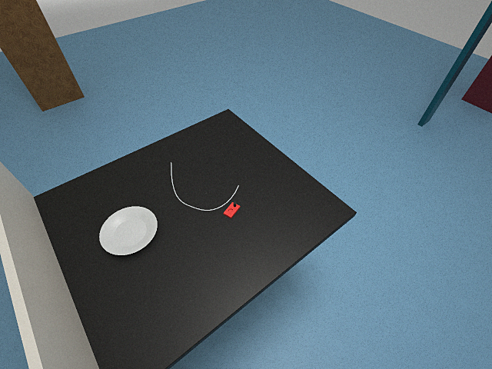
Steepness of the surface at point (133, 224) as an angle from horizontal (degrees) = 0
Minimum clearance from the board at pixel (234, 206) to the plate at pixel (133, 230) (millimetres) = 245
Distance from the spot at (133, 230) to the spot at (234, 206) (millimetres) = 381
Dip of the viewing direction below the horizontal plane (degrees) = 51
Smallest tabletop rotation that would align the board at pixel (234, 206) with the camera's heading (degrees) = 32
